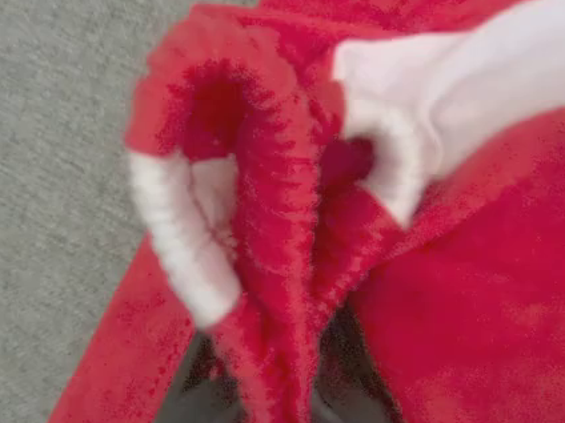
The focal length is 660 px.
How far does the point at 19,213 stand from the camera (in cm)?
12.6

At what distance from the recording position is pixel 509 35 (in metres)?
0.097

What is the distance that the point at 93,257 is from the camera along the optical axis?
0.394 ft

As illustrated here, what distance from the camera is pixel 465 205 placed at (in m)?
0.098

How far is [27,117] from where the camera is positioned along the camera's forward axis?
12.8cm

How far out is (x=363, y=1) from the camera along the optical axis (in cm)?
11.0

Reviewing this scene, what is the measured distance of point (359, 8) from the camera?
4.32 inches

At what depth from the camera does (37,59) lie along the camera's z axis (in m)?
0.129
